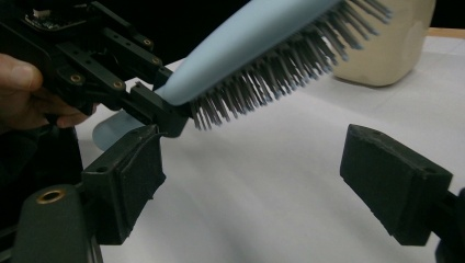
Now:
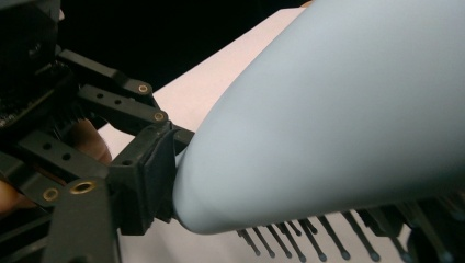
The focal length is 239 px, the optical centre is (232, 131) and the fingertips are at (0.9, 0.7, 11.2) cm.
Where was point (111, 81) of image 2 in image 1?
[125, 30]
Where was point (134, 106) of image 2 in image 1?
[139, 50]
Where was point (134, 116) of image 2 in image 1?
[138, 56]
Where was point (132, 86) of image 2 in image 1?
[139, 38]
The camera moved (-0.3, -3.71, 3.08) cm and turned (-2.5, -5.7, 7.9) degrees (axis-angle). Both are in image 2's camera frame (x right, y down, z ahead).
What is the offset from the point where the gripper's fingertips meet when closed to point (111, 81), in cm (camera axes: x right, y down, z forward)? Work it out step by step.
Same point in image 1: (125, 30)
Lens distortion: small
Without the rotation = (125, 30) rotated by (2.5, 5.7, -7.9) degrees = (138, 36)
Disparity in y = 36 − 81 = -45 px
Pixels from centre = 36 − 131 = -95 px
Depth = (focal length × move down − pixels from centre × move ahead) / disparity = (239 × (-3.71) − (-95) × 3.08) / (-45) = (-886.69 − (-292.6)) / (-45) = -594.09 / (-45) = 13.2 cm
Right of the camera = (x − centre x) × depth / focal length = (111 − 232) × 13.2 / 239 = -6.7 cm
Down from the camera = (y − centre y) × depth / focal length = (81 − 131) × 13.2 / 239 = -2.8 cm
From the fingertips = (right, down, depth) − fingertips = (-6.7, -2.8, 13.2) − (0.9, 0.7, 11.2) = (-7.6, -3.5, 2.0) cm
Between the fingers? no
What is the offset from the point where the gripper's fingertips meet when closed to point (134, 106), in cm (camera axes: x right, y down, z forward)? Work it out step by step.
Same point in image 1: (139, 50)
Lens distortion: small
Without the rotation = (139, 50) rotated by (2.5, 5.7, -7.9) degrees = (154, 53)
Disparity in y = 53 − 106 = -53 px
Pixels from centre = 53 − 131 = -78 px
Depth = (focal length × move down − pixels from centre × move ahead) / disparity = (239 × (-3.71) − (-78) × 3.08) / (-53) = (-886.69 − (-240.24)) / (-53) = -646.45 / (-53) = 12.2 cm
Right of the camera = (x − centre x) × depth / focal length = (134 − 232) × 12.2 / 239 = -5.0 cm
Down from the camera = (y − centre y) × depth / focal length = (106 − 131) × 12.2 / 239 = -1.3 cm
From the fingertips = (right, down, depth) − fingertips = (-5.0, -1.3, 12.2) − (0.9, 0.7, 11.2) = (-5.9, -2.0, 1.0) cm
Between the fingers? no
